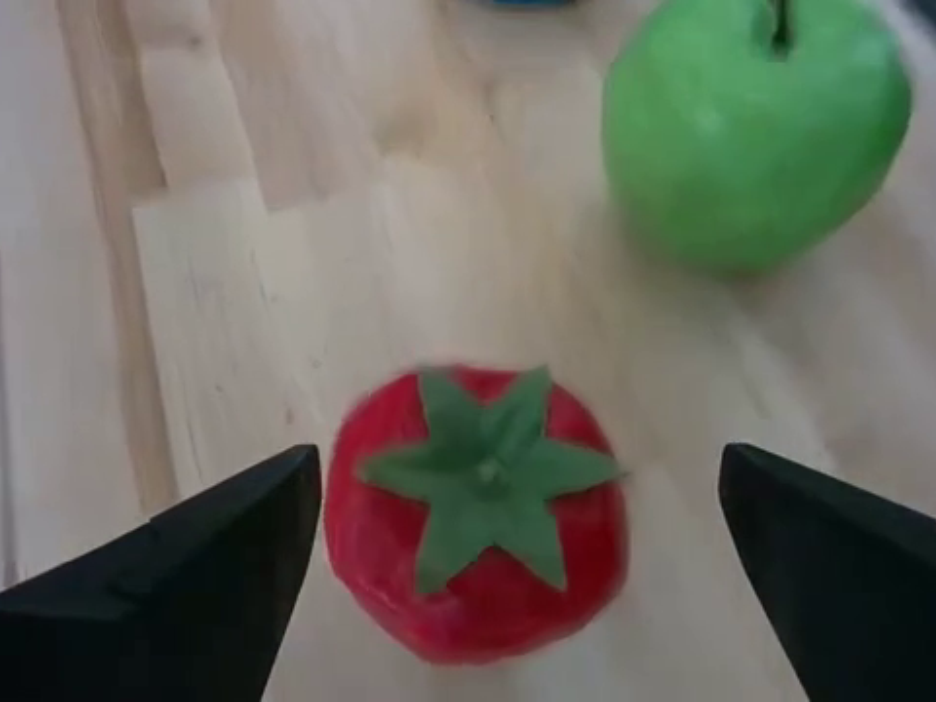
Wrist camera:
<question>depth from camera for the toy tomato at x=480, y=511</question>
<answer>4 in</answer>
